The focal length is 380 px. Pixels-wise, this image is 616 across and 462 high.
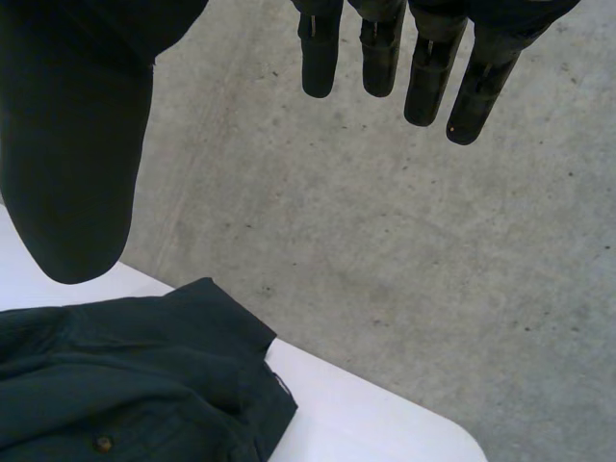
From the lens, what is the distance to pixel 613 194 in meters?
0.589

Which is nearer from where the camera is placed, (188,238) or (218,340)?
(218,340)

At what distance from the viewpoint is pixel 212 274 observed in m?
0.697

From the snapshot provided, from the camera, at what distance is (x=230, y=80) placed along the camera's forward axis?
644 mm

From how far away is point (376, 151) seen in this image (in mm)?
629

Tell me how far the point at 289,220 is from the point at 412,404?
39.3 cm

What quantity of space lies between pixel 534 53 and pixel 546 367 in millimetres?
512

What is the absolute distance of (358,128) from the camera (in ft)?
2.059

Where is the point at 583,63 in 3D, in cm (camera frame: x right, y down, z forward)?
(42.3, -25.0, 56.9)

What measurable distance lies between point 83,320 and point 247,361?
0.209m

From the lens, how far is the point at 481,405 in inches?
26.11

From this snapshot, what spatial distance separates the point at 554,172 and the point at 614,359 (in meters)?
0.327

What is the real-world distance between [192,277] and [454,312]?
1.544 ft

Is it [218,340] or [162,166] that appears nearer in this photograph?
[218,340]

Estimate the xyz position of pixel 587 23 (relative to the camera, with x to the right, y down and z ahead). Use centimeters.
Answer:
(42.3, -30.6, 56.2)

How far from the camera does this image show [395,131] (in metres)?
0.621

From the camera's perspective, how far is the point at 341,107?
24.66 inches

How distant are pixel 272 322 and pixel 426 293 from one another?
0.913ft

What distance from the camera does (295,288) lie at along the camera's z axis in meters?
0.680

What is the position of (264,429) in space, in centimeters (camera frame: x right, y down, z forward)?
(-4.7, 23.6, 44.1)
